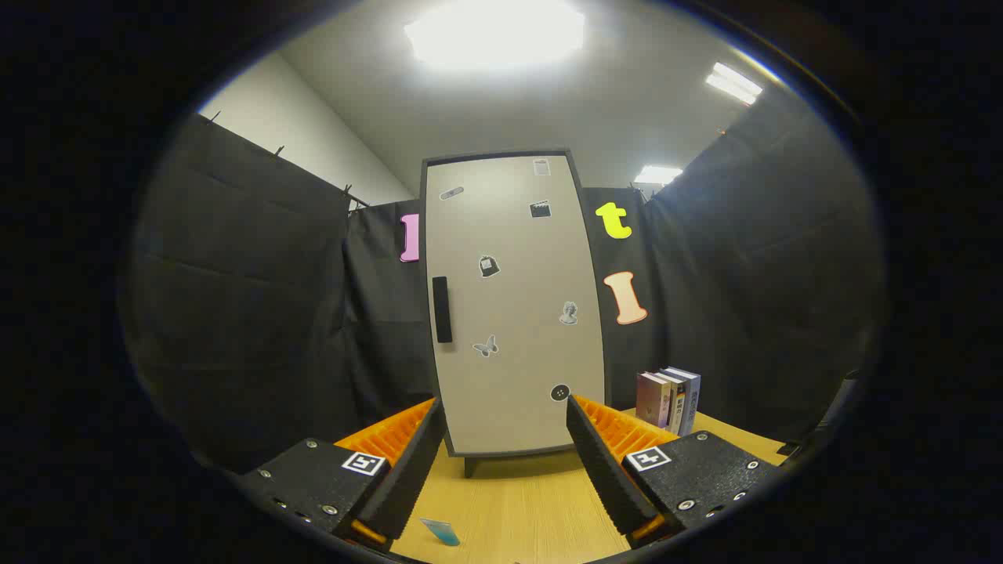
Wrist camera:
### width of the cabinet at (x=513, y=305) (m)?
0.340 meters

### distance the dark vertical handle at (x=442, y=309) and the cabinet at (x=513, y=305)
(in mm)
143 millimeters

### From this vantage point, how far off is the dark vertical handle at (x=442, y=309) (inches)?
19.6 inches

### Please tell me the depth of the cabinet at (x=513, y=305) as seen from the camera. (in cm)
51.7 centimeters

